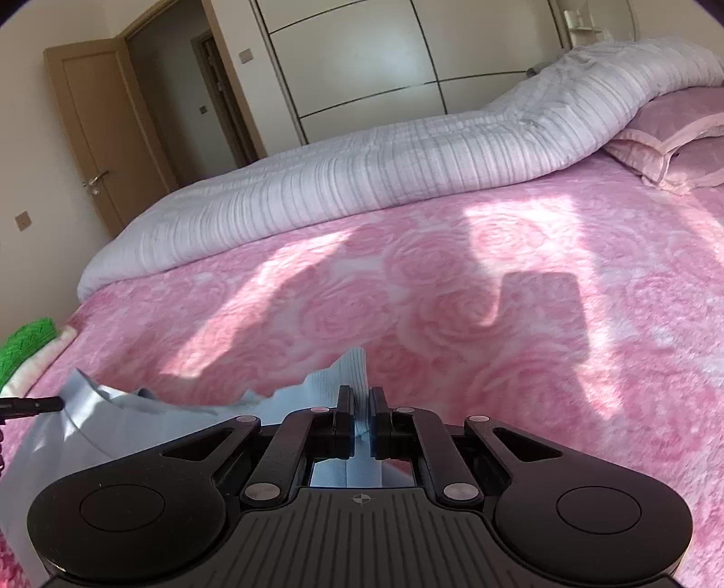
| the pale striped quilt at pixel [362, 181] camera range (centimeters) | 56.5 |
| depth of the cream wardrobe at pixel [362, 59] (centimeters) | 150.0 |
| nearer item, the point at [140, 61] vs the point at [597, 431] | point at [597, 431] |
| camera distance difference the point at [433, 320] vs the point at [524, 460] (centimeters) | 24.9 |
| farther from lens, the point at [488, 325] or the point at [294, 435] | point at [488, 325] |
